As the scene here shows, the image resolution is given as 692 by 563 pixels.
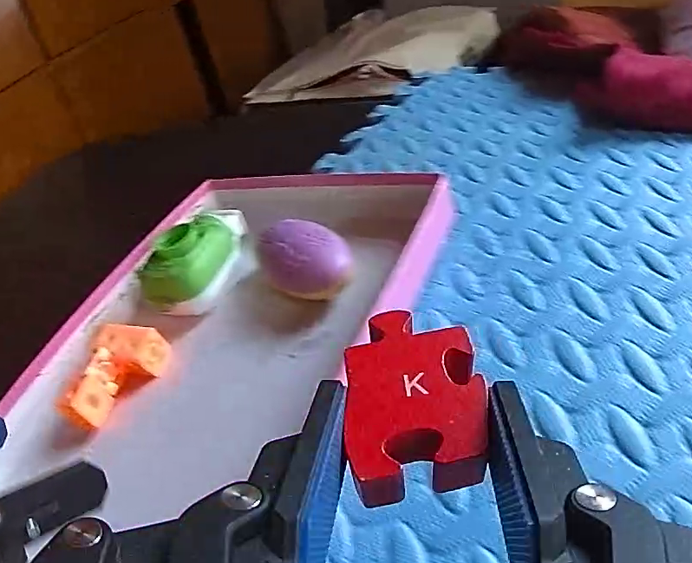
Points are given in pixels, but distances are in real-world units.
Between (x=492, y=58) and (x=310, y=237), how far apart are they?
0.600 m

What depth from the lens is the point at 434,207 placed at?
10.63 inches

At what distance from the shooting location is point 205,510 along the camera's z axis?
0.258 feet

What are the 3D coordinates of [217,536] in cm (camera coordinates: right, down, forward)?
(-2.0, 3.9, 7.3)

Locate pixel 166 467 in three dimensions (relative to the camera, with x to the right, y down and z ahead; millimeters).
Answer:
(-84, 85, 226)

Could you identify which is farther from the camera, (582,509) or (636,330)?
(636,330)

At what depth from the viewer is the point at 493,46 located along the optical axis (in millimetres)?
755

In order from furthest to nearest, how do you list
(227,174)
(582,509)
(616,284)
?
(227,174) > (616,284) > (582,509)

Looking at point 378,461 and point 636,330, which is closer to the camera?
point 378,461

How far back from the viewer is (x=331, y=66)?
748mm

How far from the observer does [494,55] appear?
2.427 feet

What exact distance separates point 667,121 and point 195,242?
1.063 feet

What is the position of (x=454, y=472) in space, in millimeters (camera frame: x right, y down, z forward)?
(22, 41, 107)

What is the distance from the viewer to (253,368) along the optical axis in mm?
260

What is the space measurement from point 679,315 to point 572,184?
0.124 m

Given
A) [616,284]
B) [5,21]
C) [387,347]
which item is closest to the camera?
[387,347]

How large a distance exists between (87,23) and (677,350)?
1.175 metres

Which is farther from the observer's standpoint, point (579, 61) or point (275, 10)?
point (275, 10)

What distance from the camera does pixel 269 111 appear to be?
24.85 inches

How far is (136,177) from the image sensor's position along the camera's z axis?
61.3 cm

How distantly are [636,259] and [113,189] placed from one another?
0.587 m

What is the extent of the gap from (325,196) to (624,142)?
8.21 inches

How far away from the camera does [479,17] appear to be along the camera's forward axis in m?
0.742
